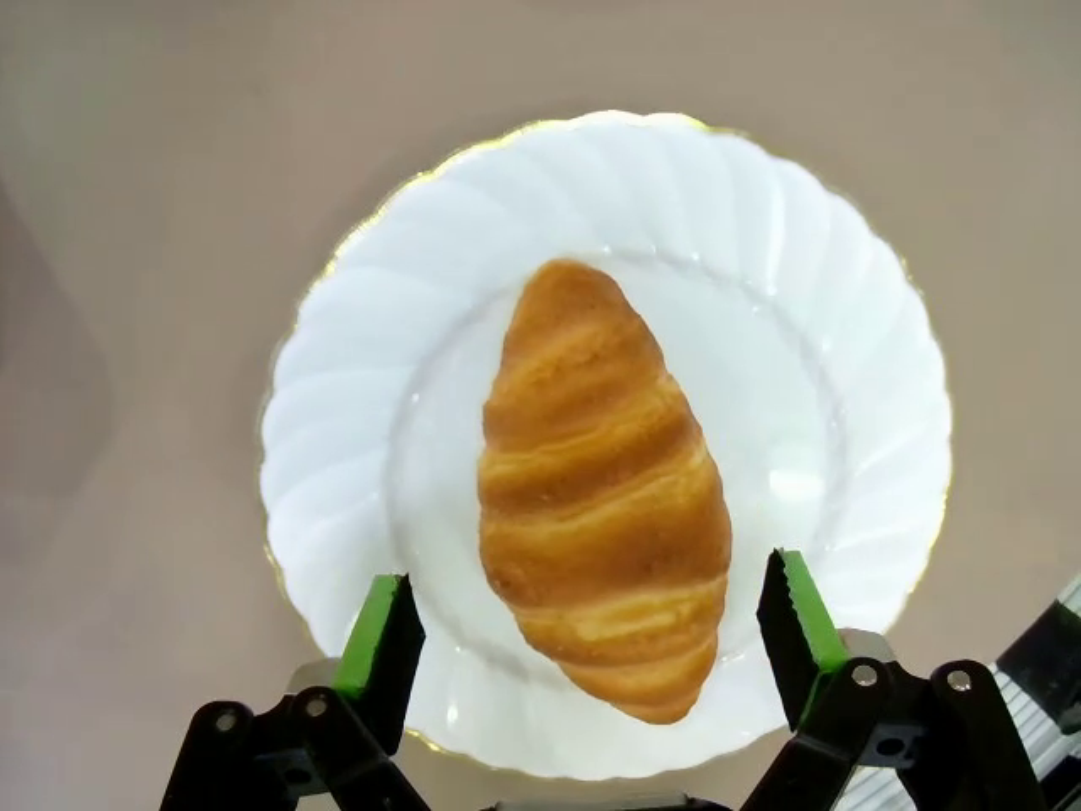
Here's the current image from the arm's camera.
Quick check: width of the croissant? 65 mm
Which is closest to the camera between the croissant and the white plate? The croissant
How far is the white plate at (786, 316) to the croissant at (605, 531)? 84 mm
